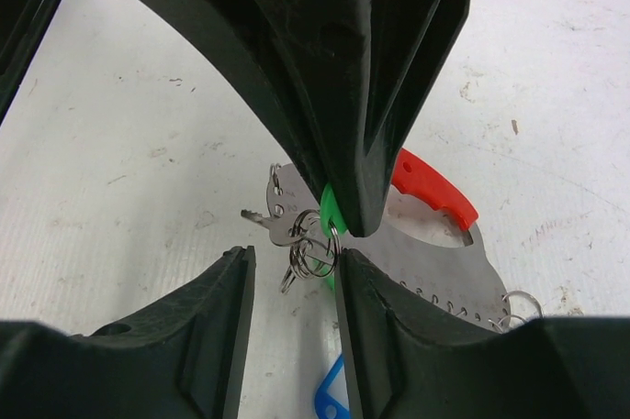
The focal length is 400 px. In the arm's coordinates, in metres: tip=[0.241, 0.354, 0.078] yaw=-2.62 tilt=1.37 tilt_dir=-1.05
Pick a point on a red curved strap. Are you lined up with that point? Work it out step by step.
Red curved strap: pixel (434, 186)
Where the gripper would land if lowered straight down: (293, 258)
Error right in the picture: about 0.084 m
Error up in the picture: about 0.070 m
Picture right, in the arm's axes = (cos(yaw), sin(yaw)) = (cos(-2.62), sin(-2.62)) = (-0.867, -0.498)
Picture up, in the arm's axes = (-sin(yaw), cos(yaw)) = (0.498, -0.867)
Move = error right * picture right + error up * picture up = 0.084 * (-0.867, -0.498) + 0.070 * (0.498, -0.867) = (-0.038, -0.103) m
Goal = tip + move = (0.241, 0.354) + (-0.038, -0.103) = (0.203, 0.251) m
Length of the move = sqrt((-0.038)^2 + (-0.103)^2) = 0.110 m
Lined up (within 0.02 m)? 0.110 >= 0.02, so no
